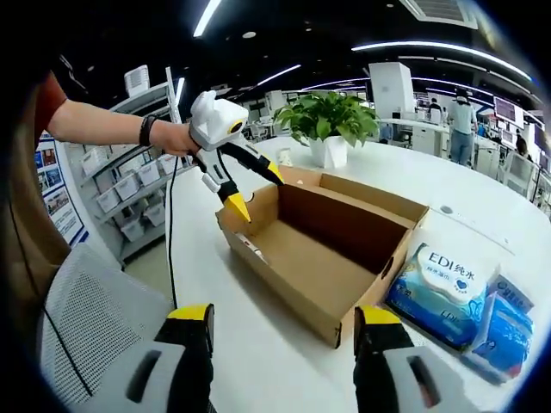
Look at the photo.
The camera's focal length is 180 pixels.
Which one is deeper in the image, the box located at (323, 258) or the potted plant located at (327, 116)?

the potted plant

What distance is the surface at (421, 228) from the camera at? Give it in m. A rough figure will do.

0.30 m

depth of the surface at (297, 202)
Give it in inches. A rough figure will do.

14 in

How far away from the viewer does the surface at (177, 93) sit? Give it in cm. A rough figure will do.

308 cm

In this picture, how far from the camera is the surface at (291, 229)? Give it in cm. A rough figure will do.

38 cm

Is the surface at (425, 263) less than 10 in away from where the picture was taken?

yes

